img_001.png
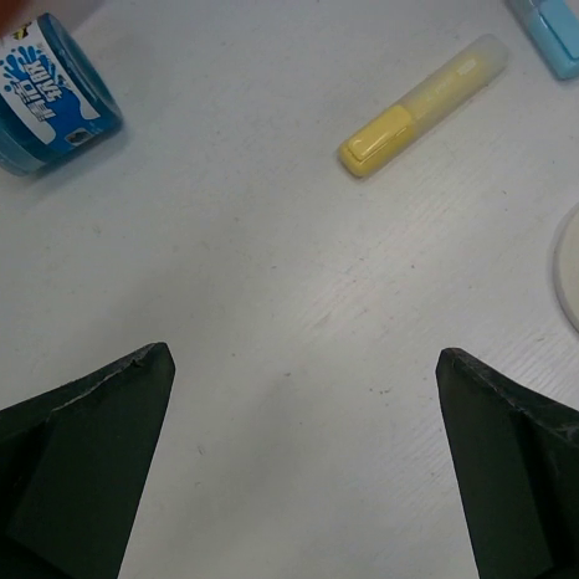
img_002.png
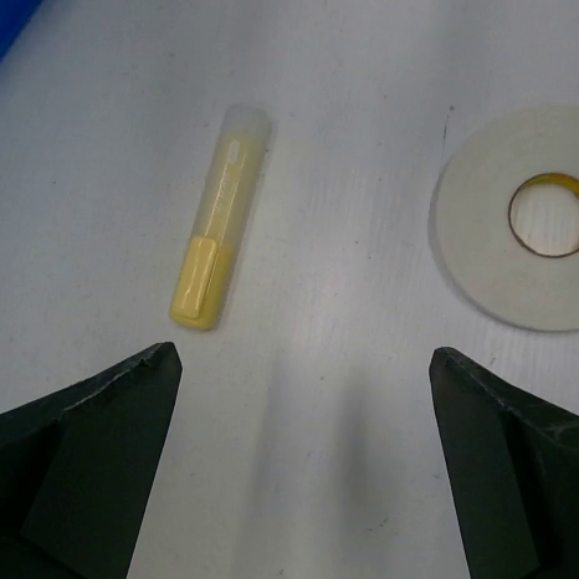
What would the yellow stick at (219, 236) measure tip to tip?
11.8 centimetres.
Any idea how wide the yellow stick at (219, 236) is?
2.5 centimetres.
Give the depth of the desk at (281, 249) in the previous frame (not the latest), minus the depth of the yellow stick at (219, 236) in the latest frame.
5.3 centimetres.
